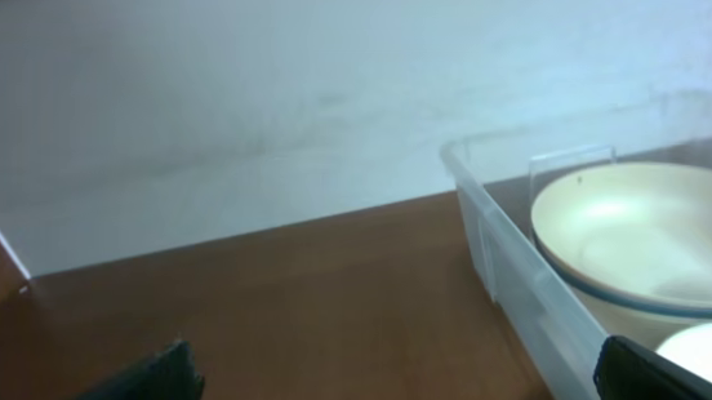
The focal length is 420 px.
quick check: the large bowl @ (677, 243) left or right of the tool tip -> right
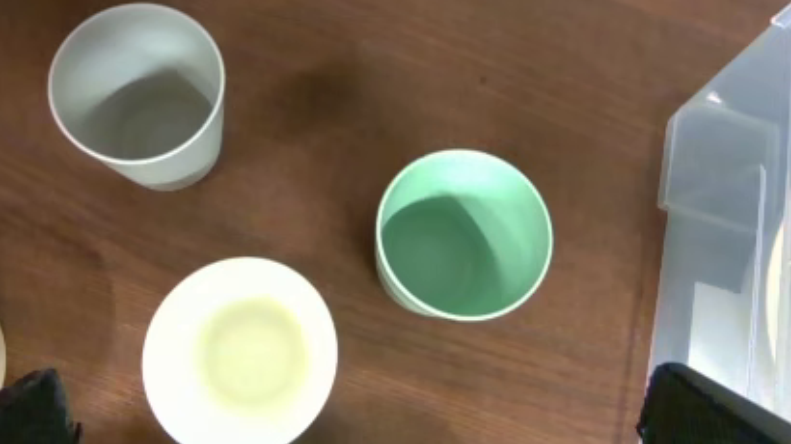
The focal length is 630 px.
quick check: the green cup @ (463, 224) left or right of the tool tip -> right
